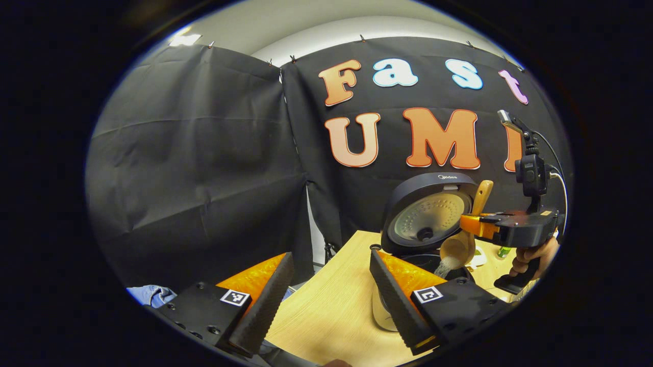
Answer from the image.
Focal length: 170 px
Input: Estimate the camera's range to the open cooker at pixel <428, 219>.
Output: 12.0 inches.
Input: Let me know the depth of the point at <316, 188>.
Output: 44.0 inches.
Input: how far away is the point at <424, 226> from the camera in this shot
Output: 12.7 inches.
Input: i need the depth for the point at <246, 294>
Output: 2.5 inches.
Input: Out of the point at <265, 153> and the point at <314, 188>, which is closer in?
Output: The point at <265, 153>.
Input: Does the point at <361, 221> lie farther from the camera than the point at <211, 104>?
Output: Yep.
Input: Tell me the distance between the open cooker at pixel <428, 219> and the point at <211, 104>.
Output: 35.2 inches.
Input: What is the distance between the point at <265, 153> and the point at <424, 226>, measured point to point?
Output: 31.0 inches.
